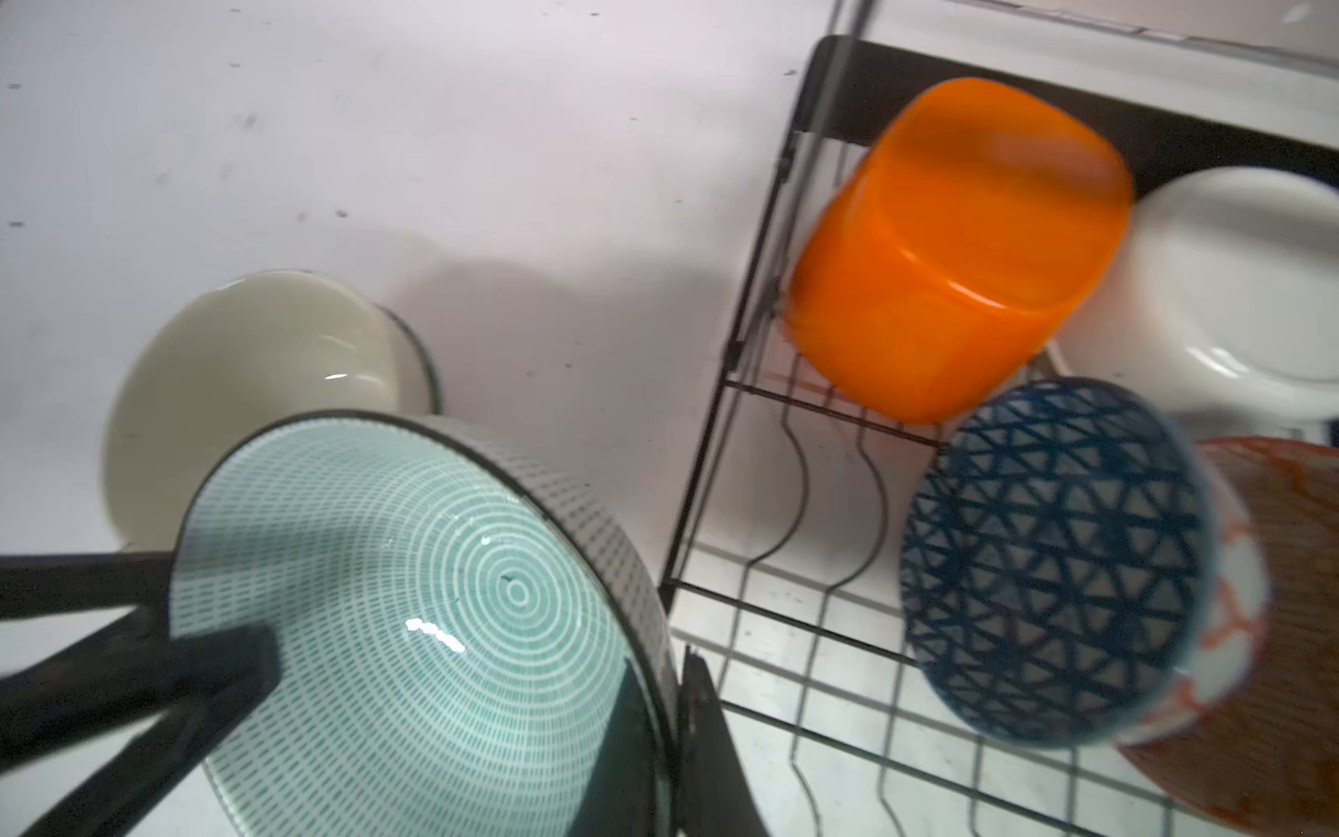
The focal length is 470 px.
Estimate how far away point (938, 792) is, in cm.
20.1
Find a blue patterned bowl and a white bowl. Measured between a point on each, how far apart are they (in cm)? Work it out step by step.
Blue patterned bowl: at (1057, 538), depth ≈ 19.5 cm
White bowl: at (1206, 323), depth ≈ 17.6 cm
Gap across the image ≈ 9.0 cm
Depth gap = 19.5 - 17.6 = 1.9 cm
Distance = √(gap across the image² + depth gap²) = √(9.0² + 1.9²) = 9.2 cm
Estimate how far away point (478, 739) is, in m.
0.124
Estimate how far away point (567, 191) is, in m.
0.285
